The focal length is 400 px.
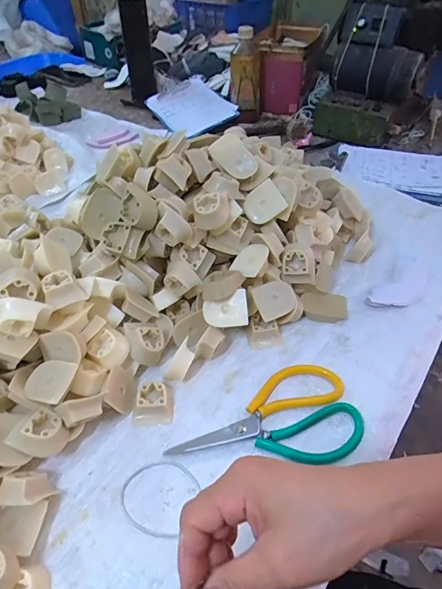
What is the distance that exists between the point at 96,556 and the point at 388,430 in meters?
0.295

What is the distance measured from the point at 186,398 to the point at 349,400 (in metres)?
0.173

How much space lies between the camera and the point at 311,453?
1.261 ft

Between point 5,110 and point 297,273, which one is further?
point 5,110

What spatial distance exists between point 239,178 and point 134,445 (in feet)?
1.080

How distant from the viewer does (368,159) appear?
0.774 metres

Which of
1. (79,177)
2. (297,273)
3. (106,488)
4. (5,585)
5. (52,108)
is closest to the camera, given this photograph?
(5,585)

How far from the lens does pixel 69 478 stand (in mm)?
379

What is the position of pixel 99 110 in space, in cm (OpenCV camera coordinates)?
(-30.3, -45.9, 100.4)

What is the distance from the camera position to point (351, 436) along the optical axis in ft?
1.288

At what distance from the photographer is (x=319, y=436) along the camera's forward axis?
15.90 inches

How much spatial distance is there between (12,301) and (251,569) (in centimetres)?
30.2

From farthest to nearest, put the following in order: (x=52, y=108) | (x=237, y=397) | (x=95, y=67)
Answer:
(x=95, y=67)
(x=52, y=108)
(x=237, y=397)

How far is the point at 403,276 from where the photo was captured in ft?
1.765

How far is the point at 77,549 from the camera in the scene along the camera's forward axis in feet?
1.111

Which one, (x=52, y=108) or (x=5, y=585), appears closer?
(x=5, y=585)

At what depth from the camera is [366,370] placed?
1.480ft

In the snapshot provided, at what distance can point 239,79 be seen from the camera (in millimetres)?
847

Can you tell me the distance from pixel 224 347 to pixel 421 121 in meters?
0.703

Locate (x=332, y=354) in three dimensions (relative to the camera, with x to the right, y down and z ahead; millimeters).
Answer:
(129, 69, 466)

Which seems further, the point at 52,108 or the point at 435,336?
the point at 52,108

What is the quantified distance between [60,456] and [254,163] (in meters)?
0.395

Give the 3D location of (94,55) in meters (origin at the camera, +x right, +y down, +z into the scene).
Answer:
(-0.376, -0.710, 1.196)
